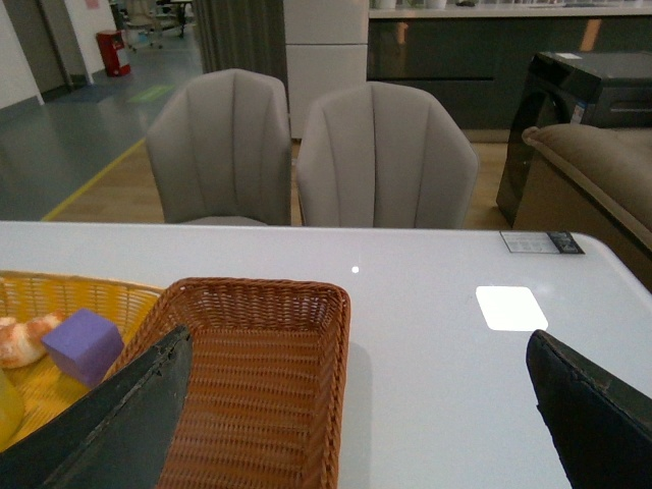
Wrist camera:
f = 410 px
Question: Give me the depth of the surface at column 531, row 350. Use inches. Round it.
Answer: 4 inches

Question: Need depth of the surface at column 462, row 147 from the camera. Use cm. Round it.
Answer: 101 centimeters

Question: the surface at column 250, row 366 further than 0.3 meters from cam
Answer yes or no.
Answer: yes

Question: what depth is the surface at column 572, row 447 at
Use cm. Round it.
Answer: 8 centimeters

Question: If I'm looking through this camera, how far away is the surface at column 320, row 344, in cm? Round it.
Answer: 52 centimeters

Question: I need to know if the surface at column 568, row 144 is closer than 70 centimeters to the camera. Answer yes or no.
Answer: no

